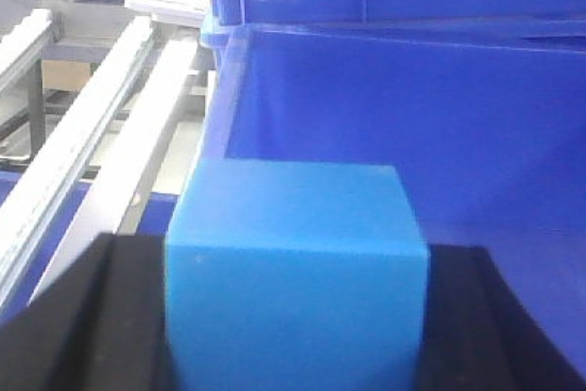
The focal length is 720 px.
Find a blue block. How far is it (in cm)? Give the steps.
Pixel: (299, 259)
Edges: (167, 309), (422, 319)
Size in pixels = √((422 - 167)² + (319 - 309)²) = 255 px
Physical size ≈ 3.4 cm
Depth = focal length · physical size / size in pixels = 720 · 3.4 / 255 = 9.6 cm
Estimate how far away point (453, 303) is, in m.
0.098
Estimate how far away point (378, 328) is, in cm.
9.6
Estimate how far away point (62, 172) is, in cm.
70.3
